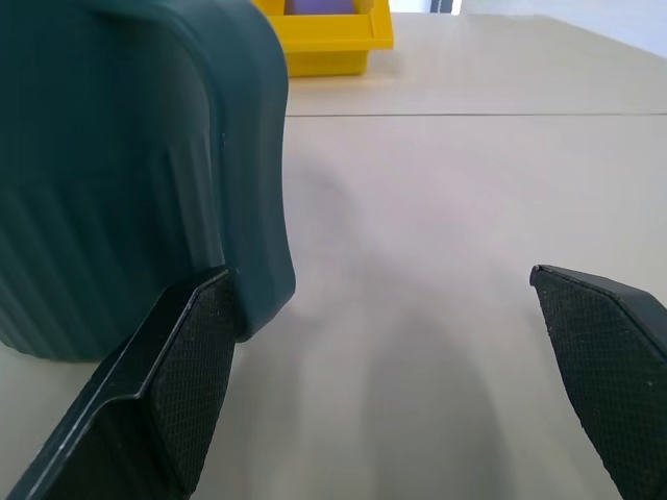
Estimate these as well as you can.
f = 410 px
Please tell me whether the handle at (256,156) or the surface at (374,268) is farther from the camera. the surface at (374,268)
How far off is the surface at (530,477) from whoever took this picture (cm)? ~9.0 cm
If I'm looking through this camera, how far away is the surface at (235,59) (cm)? ~6.4 cm
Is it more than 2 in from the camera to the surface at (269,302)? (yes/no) yes
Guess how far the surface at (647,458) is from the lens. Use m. ~0.061 m
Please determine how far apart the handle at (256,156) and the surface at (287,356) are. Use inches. ~2.3 in
